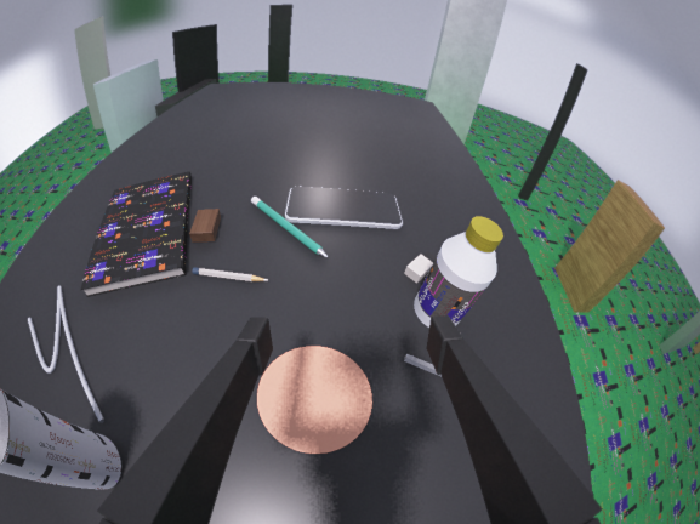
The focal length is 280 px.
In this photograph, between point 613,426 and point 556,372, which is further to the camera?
point 613,426

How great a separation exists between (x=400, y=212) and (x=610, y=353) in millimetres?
1551

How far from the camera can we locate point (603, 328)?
1.101 meters

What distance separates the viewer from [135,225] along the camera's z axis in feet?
0.991

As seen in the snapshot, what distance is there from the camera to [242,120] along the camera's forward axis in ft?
1.913

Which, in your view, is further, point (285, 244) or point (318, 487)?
point (285, 244)

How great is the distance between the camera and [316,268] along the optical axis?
0.315 meters

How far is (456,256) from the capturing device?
0.732 ft

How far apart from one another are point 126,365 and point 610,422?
1643 millimetres

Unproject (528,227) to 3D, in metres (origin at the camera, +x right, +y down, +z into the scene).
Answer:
(1.170, -0.220, 1.587)

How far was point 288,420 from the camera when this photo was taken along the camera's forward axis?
0.659ft

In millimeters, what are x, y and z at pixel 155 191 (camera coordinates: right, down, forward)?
(-299, -108, 353)

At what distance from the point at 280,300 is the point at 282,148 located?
339 mm

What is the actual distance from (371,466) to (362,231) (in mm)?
274

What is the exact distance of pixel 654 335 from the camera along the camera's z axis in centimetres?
108.9

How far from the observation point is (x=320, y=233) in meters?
0.354

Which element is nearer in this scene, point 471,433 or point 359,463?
point 471,433
